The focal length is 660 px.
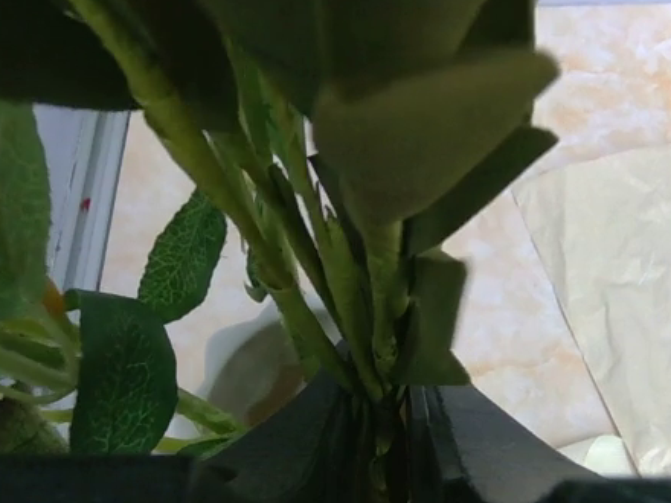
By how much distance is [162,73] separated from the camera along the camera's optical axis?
6.9 centimetres

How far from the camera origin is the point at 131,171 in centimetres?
48.8

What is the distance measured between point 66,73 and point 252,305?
363mm

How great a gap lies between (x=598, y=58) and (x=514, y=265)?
0.200 m

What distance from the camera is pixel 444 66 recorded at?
6.0 cm

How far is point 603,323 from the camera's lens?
0.400m

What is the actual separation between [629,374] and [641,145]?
176 mm

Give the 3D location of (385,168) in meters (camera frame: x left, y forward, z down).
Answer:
(-0.005, 0.069, -0.009)

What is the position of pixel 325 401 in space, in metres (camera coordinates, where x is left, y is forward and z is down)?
(0.001, 0.103, 0.023)

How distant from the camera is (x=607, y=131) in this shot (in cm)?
46.9

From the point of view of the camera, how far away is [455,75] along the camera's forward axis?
0.061 meters

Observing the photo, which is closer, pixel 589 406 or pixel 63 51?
pixel 63 51

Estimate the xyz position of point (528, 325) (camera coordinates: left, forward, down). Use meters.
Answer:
(-0.122, 0.406, 0.047)

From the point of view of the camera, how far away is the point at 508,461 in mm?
77

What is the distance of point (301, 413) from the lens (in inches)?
3.87

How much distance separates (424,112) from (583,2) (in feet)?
1.782

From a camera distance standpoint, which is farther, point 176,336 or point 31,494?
point 176,336

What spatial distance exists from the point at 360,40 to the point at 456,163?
2.1cm

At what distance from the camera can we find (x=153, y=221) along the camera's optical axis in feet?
1.528

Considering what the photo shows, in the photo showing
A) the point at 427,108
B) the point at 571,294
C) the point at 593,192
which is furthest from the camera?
the point at 593,192

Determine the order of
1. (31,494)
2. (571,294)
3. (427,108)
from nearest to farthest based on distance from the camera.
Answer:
(31,494) → (427,108) → (571,294)

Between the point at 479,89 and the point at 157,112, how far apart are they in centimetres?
3.4

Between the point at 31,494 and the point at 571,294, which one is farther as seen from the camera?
the point at 571,294
